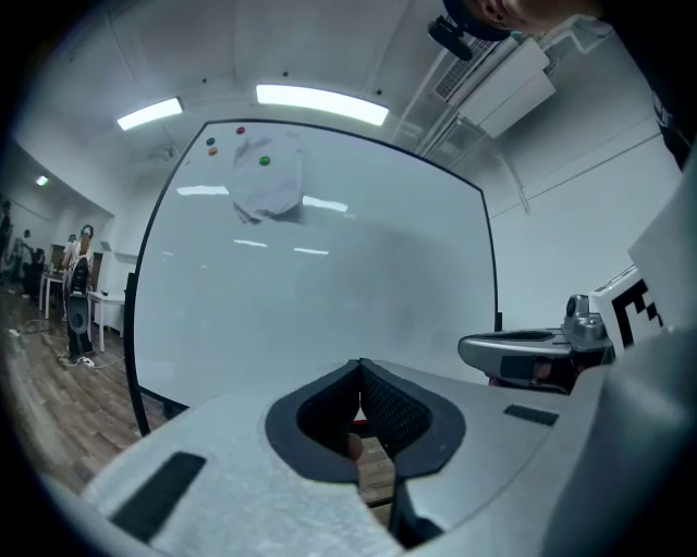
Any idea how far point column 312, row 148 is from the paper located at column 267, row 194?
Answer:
21.1 cm
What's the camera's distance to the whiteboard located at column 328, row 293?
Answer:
37.2 cm
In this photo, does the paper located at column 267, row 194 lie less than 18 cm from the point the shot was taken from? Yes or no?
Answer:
No
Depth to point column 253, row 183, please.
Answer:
35.3 cm
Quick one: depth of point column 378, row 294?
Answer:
40.3 cm
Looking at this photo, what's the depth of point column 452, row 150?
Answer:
160.4 cm
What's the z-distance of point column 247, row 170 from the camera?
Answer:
35.4 cm
